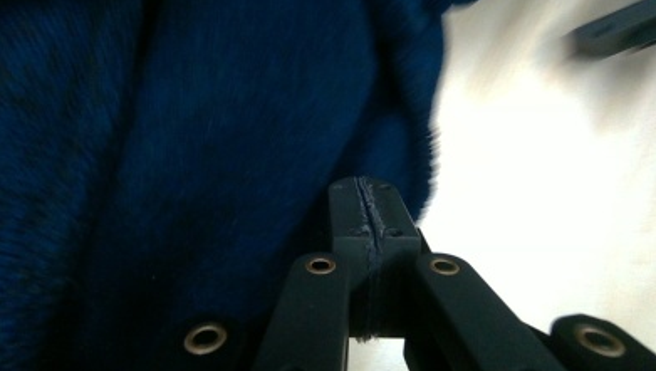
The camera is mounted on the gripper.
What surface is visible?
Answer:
A pale, brightly lit surface.
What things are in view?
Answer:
A dark blue fuzzy fabric item, black gripper fingers with brass-coloured rings, and a blurry dark object at the top right.
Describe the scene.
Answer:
A closed black gripper reaches in from the bottom of the photo, next to a dark blue, fuzzy piece of fabric that fills the left side. A bright, pale surface shows on the right, with a blurry dark object near the top right corner.
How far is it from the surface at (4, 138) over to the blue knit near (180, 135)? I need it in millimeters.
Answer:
40 mm.
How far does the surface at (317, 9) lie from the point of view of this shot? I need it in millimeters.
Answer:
116 mm.
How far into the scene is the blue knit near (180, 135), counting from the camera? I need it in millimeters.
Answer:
100 mm.
